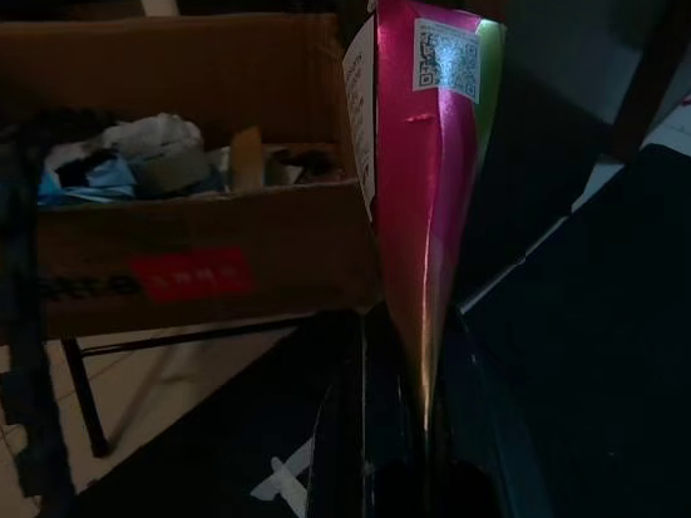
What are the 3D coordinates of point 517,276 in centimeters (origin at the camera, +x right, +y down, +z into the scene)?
(34.1, 3.5, 100.7)

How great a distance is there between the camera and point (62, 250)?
400 millimetres

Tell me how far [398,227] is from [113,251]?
0.377 meters

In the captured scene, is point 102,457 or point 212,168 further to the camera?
point 102,457

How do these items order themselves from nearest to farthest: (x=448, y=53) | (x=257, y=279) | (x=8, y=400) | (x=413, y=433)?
1. (x=413, y=433)
2. (x=448, y=53)
3. (x=8, y=400)
4. (x=257, y=279)

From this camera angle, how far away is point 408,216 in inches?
3.22

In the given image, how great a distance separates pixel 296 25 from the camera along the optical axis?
598 millimetres

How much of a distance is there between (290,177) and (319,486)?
56.0 cm

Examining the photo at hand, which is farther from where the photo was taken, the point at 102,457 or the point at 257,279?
the point at 102,457

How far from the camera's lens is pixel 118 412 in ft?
2.927

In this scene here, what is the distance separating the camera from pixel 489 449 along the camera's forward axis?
6.6 cm

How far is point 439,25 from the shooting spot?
0.094 metres

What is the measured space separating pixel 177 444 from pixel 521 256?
2.371ft

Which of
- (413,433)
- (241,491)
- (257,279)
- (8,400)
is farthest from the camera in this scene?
(241,491)

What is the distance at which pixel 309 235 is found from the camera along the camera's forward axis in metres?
0.416

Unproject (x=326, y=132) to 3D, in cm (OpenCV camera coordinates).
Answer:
(-2.6, -17.5, 70.4)

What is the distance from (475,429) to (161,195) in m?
0.477

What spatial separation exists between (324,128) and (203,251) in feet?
1.118

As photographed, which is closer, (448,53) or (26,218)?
(448,53)

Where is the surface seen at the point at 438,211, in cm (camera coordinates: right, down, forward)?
(1.5, -0.7, 8.0)

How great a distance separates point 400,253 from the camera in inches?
3.16

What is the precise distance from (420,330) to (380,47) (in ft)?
0.177

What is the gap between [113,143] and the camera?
56.2 cm
